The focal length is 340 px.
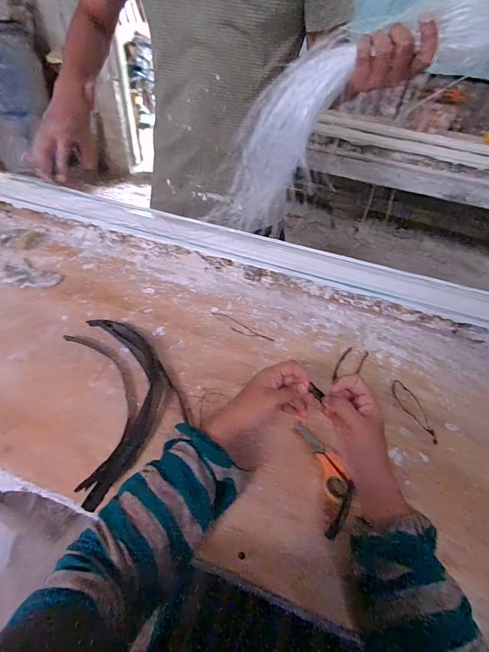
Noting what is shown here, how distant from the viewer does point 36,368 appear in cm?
52.7

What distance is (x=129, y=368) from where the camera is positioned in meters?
0.541

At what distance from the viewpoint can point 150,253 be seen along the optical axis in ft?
2.431

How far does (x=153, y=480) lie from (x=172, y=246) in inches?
19.19

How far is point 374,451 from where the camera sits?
389 millimetres

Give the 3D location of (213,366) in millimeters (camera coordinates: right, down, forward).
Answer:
(-53, 67, 567)

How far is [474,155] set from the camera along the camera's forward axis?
1209mm

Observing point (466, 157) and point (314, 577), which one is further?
point (466, 157)

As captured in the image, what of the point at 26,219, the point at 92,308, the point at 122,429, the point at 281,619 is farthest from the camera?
the point at 26,219

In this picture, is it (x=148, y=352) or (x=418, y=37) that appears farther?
(x=148, y=352)

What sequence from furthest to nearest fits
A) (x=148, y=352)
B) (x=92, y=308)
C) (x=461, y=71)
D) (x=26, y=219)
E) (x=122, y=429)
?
(x=461, y=71) > (x=26, y=219) > (x=92, y=308) > (x=148, y=352) > (x=122, y=429)

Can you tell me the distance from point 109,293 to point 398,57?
57.9 cm

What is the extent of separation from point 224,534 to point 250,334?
31.6cm

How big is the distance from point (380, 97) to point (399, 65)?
1.863 metres

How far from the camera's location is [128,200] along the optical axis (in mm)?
2580

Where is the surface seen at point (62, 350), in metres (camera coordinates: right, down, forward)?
(-0.301, 0.040, 0.551)

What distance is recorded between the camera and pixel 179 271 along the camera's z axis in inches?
28.16

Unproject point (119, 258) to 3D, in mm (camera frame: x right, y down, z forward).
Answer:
(-275, -150, 733)

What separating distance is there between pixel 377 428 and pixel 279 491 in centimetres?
15.3

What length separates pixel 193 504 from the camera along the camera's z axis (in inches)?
15.02

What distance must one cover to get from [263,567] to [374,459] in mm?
173

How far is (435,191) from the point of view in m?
1.253

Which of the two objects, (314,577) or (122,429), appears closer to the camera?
(314,577)
